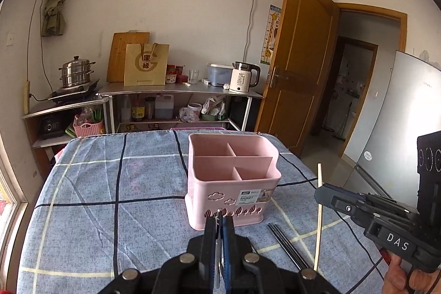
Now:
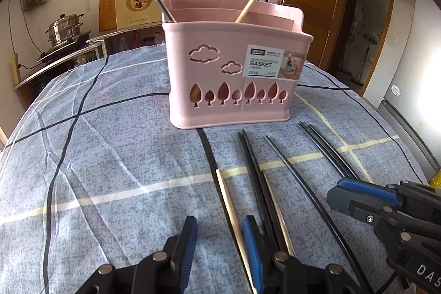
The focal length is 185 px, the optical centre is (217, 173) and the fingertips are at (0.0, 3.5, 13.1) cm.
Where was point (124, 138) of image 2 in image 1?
[162, 234]
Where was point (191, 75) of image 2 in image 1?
[207, 206]
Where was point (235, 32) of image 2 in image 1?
[234, 185]
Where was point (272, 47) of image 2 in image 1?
[254, 189]
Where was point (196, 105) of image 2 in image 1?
[207, 218]
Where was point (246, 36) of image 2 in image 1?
[240, 186]
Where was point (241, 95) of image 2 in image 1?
[233, 213]
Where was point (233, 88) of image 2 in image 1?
[229, 210]
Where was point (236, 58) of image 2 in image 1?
[233, 197]
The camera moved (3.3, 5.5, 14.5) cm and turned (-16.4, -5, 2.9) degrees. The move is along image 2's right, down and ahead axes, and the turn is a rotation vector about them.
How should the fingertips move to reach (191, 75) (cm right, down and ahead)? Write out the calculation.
In image 1: (207, 206)
Lens distortion: too large to triangulate
Depth by eye ≈ 14.8 cm
Right of the camera ≈ -2.3 cm
Down from the camera ≈ -8.8 cm
From the fingertips = (right, down, depth) − fingertips = (-2.3, -8.8, 14.8) − (0.0, 3.5, 13.1) = (-2.3, -12.3, 1.7) cm
Between the fingers? no
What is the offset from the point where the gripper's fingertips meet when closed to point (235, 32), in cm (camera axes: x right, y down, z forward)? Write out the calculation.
In image 1: (234, 185)
Lens distortion: too large to triangulate
Depth by eye ≈ 11.9 cm
Right of the camera ≈ 1.4 cm
Down from the camera ≈ -11.7 cm
From the fingertips = (right, down, depth) − fingertips = (1.4, -11.7, 11.9) − (0.0, 3.5, 13.1) = (1.4, -15.2, -1.2) cm
Between the fingers? no
